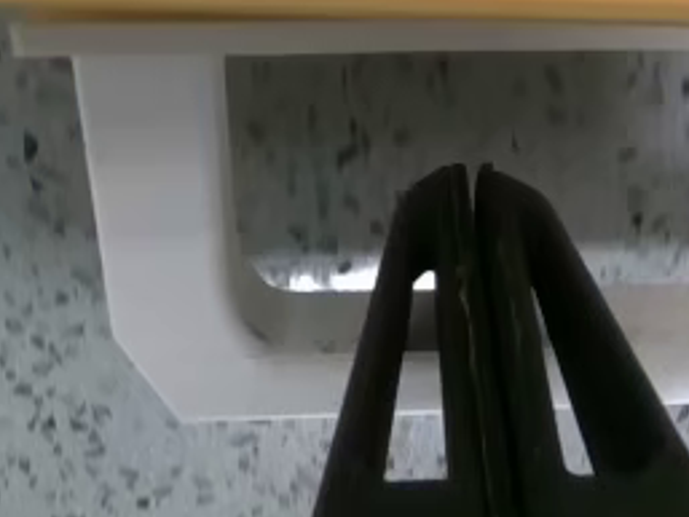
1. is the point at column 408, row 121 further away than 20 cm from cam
no
